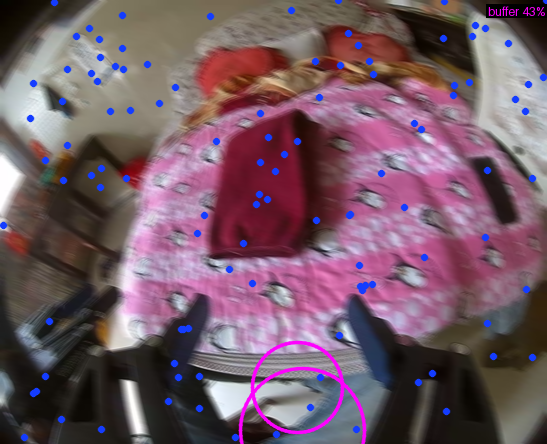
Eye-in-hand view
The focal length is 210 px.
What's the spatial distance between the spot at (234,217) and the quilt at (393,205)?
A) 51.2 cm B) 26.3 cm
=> B)
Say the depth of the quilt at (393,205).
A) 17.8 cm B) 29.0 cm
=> B)
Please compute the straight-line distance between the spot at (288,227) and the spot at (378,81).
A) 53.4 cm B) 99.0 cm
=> A)
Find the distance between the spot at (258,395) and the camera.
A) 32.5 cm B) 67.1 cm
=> B)
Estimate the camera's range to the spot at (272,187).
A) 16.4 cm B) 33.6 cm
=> B)
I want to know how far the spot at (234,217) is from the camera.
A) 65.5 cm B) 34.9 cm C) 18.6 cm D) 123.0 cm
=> B)
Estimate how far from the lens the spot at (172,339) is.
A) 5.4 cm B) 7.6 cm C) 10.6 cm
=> B)
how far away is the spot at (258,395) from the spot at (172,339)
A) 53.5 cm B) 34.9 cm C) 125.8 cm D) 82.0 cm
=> D)
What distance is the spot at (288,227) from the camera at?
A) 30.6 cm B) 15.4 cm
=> A)
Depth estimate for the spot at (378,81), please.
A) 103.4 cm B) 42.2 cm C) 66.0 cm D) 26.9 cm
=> B)
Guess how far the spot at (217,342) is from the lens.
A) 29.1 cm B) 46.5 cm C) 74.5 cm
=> A)
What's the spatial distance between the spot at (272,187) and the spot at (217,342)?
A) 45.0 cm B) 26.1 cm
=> B)
